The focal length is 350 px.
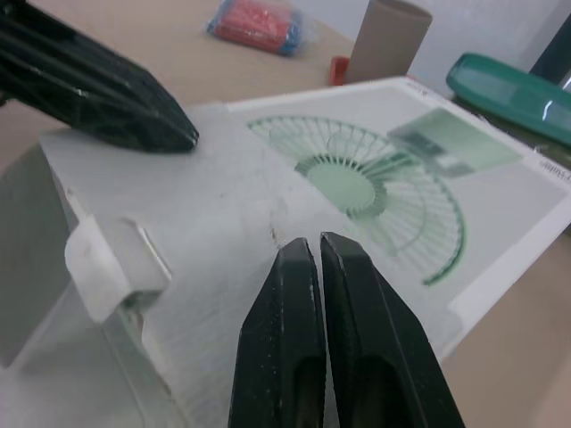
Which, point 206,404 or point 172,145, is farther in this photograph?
point 172,145

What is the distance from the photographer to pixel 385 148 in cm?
17.8

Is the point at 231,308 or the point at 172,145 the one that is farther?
the point at 172,145

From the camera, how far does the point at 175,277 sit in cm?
9.8

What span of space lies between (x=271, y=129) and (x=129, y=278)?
10.4 centimetres

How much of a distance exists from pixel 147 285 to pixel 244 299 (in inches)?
1.01

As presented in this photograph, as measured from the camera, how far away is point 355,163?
163 millimetres

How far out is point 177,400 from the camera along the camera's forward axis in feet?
0.25

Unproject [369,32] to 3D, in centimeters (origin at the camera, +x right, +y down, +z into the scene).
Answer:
(8.9, -19.5, 36.9)

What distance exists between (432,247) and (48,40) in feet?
0.51

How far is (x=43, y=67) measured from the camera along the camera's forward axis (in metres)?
0.12

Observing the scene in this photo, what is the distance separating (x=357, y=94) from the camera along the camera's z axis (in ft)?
0.71

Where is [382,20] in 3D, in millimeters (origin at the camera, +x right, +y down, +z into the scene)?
(99, -199, 353)

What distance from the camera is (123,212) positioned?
0.11 metres

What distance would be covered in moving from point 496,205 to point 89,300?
0.555 feet

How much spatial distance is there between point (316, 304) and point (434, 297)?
6.5 centimetres

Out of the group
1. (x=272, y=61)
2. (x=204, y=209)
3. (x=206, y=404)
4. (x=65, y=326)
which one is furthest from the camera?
(x=272, y=61)

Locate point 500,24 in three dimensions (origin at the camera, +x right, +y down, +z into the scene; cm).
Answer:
(33.5, -29.8, 53.6)

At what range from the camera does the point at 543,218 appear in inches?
6.44

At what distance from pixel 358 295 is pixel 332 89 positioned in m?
0.17

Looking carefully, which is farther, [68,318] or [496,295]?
[68,318]

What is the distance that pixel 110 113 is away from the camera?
0.406ft

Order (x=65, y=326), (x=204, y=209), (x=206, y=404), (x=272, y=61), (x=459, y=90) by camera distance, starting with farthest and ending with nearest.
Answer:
1. (x=272, y=61)
2. (x=459, y=90)
3. (x=65, y=326)
4. (x=204, y=209)
5. (x=206, y=404)
